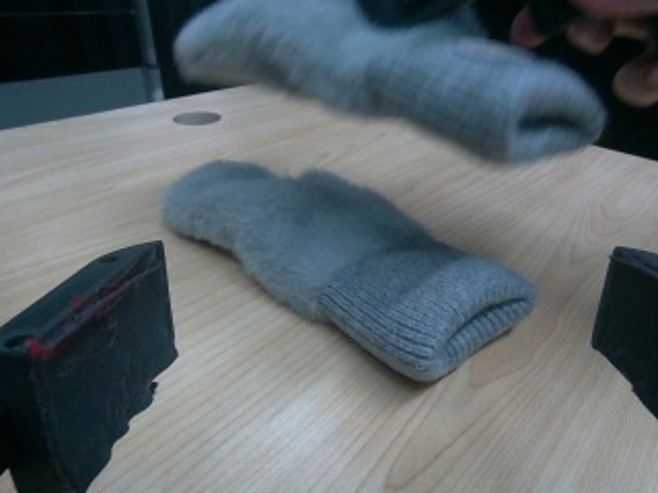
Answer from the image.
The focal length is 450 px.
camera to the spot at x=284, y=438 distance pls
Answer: Roughly 16.3 centimeters from the viewpoint.
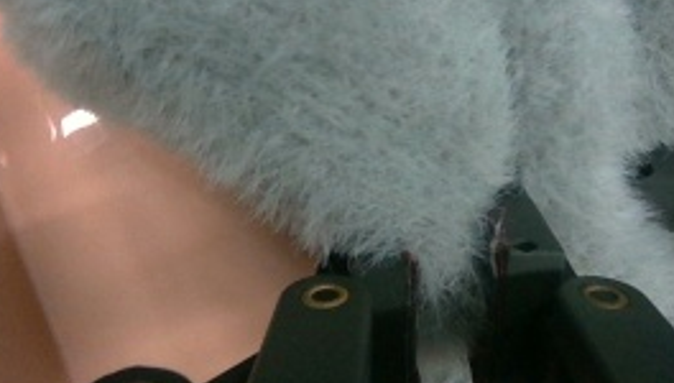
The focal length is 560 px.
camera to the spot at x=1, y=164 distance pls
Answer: Roughly 15.7 centimeters from the viewpoint.
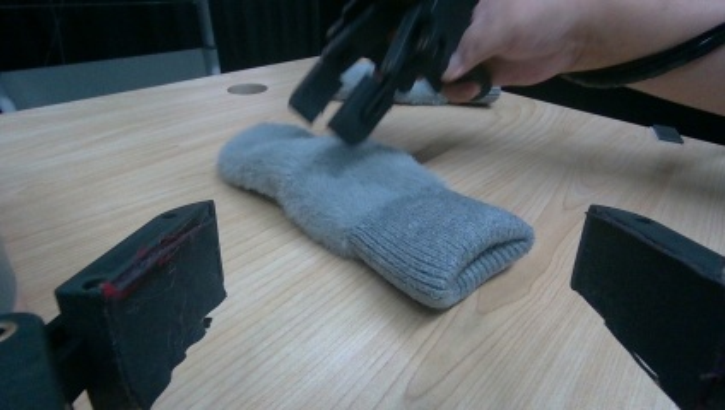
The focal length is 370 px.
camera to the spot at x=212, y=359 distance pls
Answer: Roughly 15.6 centimeters from the viewpoint.
